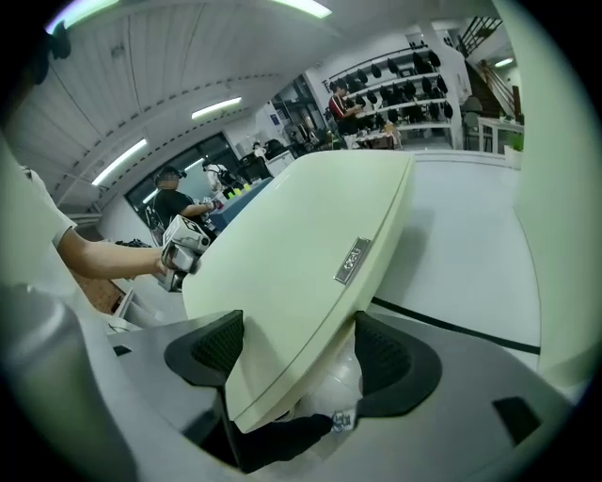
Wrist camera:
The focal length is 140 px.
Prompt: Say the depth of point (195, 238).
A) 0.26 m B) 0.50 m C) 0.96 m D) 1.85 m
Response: A) 0.26 m

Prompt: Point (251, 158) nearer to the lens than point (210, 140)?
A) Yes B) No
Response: A) Yes

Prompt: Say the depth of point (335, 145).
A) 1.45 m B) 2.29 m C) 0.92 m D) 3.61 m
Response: B) 2.29 m

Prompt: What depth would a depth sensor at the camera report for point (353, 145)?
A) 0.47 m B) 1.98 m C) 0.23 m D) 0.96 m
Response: B) 1.98 m

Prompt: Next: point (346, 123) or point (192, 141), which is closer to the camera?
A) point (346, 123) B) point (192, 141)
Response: A) point (346, 123)

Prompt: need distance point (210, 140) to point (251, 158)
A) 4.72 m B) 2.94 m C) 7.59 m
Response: B) 2.94 m

